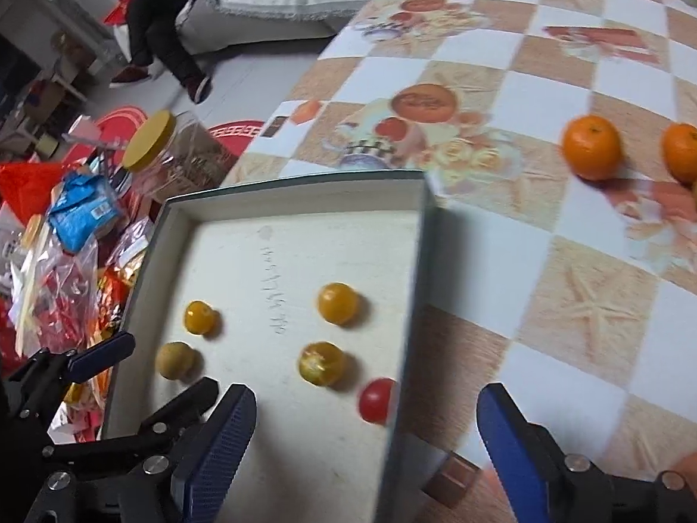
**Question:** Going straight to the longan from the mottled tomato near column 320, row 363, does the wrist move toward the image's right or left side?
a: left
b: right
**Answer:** a

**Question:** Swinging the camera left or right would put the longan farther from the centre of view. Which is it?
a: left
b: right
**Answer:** b

